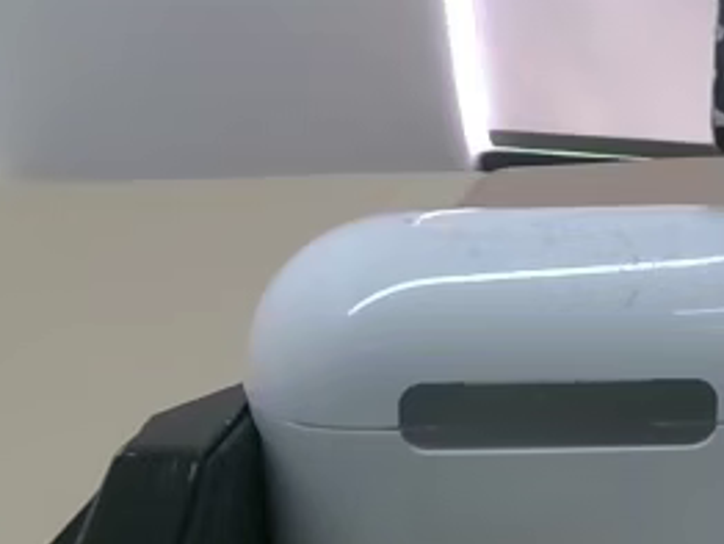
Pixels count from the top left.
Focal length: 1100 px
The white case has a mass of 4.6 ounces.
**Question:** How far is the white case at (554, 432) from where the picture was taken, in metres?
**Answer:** Around 0.084 meters.

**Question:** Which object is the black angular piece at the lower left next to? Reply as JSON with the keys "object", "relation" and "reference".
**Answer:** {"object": "black angular piece", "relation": "next to", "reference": "white case"}

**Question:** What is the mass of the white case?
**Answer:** 4.6 ounces

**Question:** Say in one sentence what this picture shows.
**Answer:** A close-up of a glossy white case with rounded edges and a grey strip across its seam, with a black angular piece beside it.

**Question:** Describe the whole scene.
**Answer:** A shiny white case with rounded edges fills much of the lower right, and a black angular piece touches its left side. Behind them is a plain beige surface that meets a grey area at the top. A bright vertical strip of light and a pale pinkish panel are visible at the upper right.

